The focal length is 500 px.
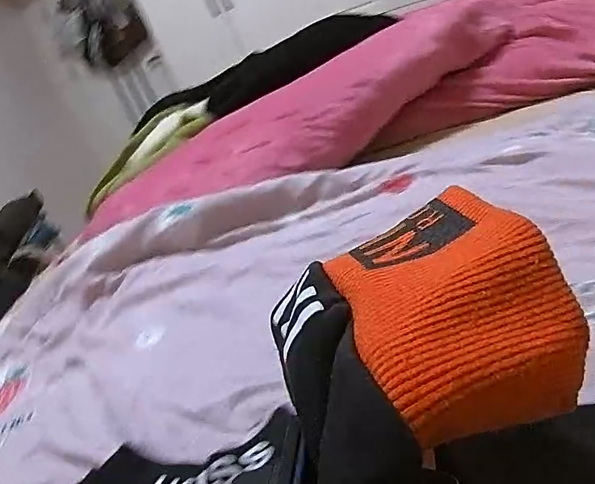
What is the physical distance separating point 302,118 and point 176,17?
6.704 feet

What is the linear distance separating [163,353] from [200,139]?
0.573 m

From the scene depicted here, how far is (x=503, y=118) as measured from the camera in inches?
29.97

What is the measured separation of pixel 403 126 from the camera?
2.625ft

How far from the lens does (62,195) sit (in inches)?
113.13

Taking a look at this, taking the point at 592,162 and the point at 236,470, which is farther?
the point at 592,162

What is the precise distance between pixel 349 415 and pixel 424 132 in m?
0.780

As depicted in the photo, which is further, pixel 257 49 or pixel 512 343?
pixel 257 49

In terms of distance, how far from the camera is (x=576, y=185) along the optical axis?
428 mm

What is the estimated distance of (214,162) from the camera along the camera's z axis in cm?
81.6

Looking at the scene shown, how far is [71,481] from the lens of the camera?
1.113 ft

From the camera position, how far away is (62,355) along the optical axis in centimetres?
55.6

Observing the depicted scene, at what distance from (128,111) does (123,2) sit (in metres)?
0.769

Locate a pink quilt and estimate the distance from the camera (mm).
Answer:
(468, 53), 805 mm

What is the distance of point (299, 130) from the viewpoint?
0.748 meters

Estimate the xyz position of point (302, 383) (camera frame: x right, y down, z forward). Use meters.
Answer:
(0.001, 0.030, 0.103)

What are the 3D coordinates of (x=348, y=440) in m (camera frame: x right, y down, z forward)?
(0.009, 0.034, 0.081)

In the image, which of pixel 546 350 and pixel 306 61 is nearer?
pixel 546 350
